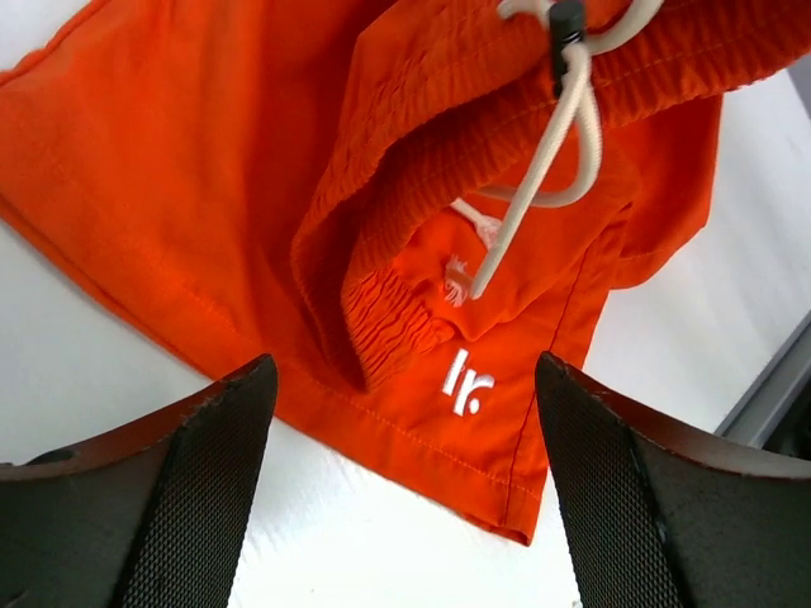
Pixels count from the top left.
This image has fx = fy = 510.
- How far to go forward till I'm level with the small white logo in inches?
- 2.0 in.
- Exercise: find the lateral displacement from the fingertips to the white drawstring @ <575, 85>. (Unit: inches)
- 1.6 in right.
- The gripper must shift which way to line up with the small white logo, left or right?
- Right.
- Project the fingertip-to-white drawstring @ <575, 85> vector onto the approach axis: how long is it in inches?
- 1.1 in.
